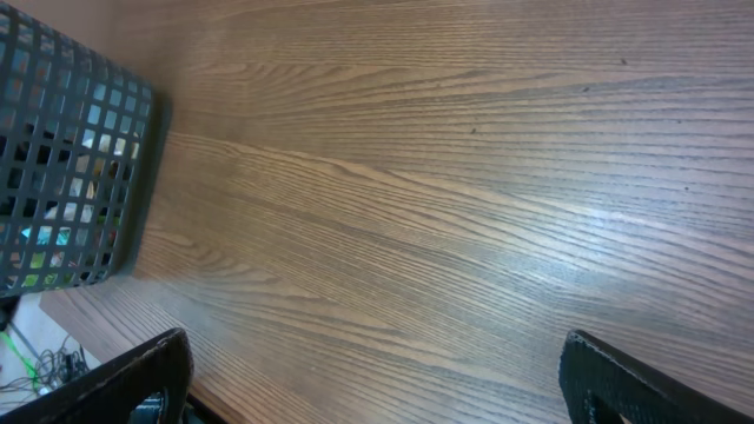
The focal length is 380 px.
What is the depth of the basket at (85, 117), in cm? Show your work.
True size ≈ 35.8 cm
Edges: (84, 47), (84, 284)
Size in the image = 284 - 47 = 237 px
Depth = focal length × true size / size in the image = 380 × 35.8 / 237 = 57.4 cm
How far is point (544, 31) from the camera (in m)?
0.37
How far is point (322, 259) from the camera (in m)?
0.46
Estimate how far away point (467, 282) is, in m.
0.37
